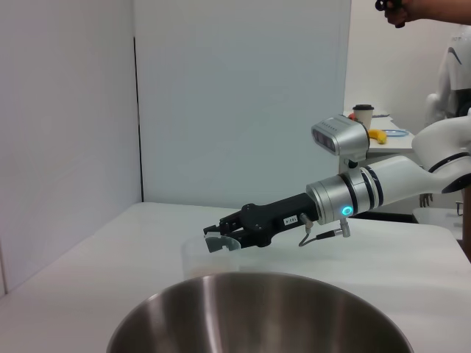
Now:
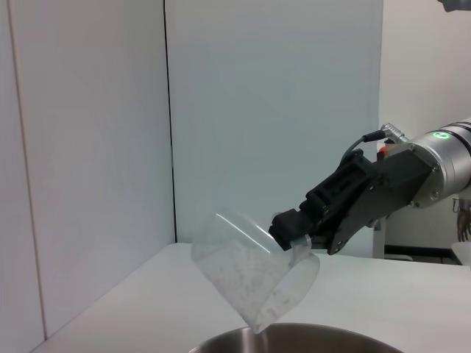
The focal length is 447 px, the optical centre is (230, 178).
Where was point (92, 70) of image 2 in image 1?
[51, 17]
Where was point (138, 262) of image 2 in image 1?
[103, 220]
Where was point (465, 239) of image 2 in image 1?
[426, 205]
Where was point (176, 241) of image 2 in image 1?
[142, 199]
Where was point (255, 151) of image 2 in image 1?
[223, 111]
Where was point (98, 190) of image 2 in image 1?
[60, 145]
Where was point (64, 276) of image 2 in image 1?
[24, 230]
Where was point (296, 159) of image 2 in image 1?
[264, 119]
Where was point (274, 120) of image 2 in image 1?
[242, 78]
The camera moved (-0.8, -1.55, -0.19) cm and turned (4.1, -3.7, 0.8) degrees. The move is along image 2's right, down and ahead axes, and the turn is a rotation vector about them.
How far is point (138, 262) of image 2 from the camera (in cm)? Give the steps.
Match in image 1: (103, 220)
Lens distortion: small
With the camera's turn undone = (103, 220) rotated by (-4.1, 3.7, -0.8) degrees = (133, 253)
Shift in y = 253 − 262 = -9 px, too small to triangulate
Depth by eye ≈ 80.8 cm
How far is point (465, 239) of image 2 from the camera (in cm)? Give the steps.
Match in image 1: (426, 205)
Lens distortion: small
With the camera's turn undone = (426, 205) rotated by (-4.1, 3.7, -0.8) degrees = (464, 236)
Shift in y = 236 − 239 = -3 px, too small to triangulate
Depth by eye ≈ 238.9 cm
